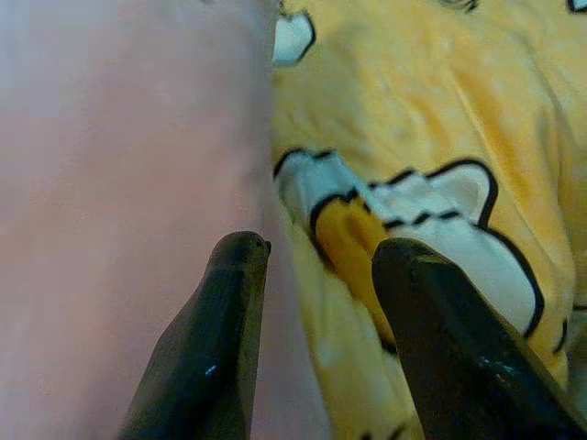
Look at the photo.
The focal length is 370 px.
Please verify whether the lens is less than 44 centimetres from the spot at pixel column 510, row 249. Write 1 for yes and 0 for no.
1
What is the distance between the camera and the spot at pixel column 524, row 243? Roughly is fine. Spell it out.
Twenty-two centimetres.
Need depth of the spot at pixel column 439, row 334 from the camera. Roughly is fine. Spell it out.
Seven centimetres.
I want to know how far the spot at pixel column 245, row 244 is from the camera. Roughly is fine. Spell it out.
Nine centimetres.
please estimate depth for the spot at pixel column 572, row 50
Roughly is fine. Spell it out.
Thirty-two centimetres.
